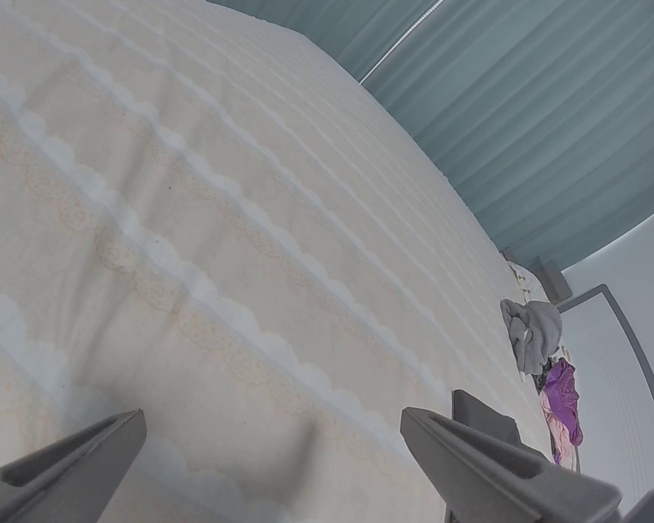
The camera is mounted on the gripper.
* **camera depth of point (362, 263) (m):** 0.255
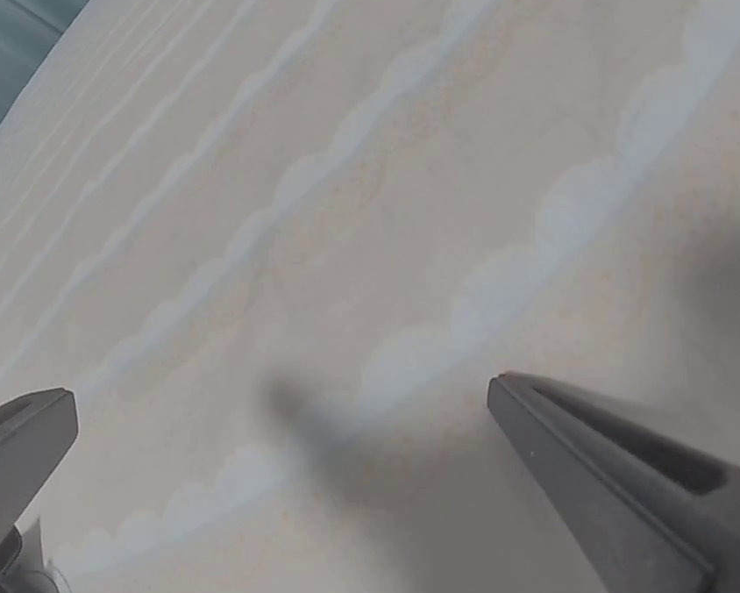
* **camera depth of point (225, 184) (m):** 0.178
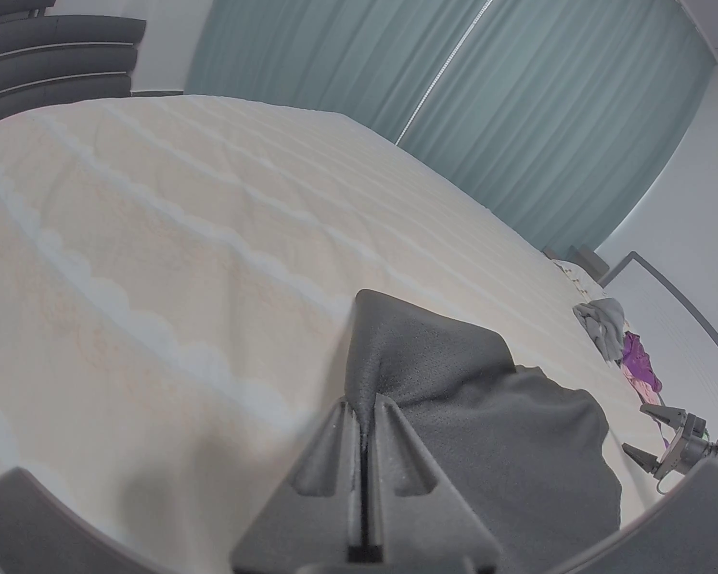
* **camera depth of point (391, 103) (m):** 1.242
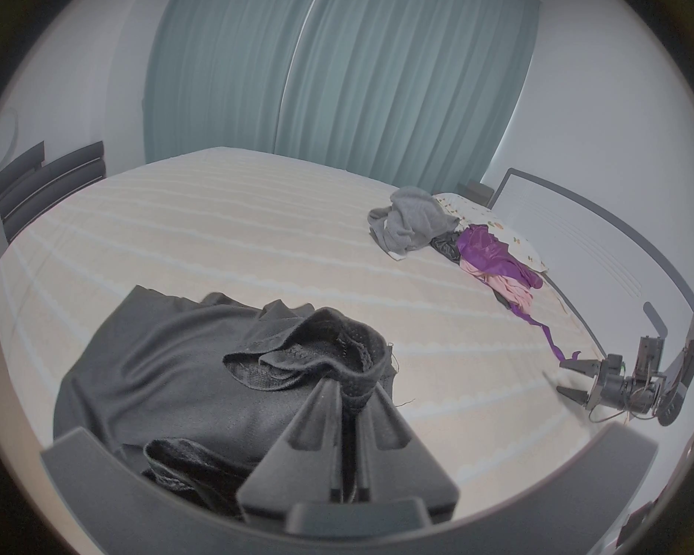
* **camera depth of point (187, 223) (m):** 0.292
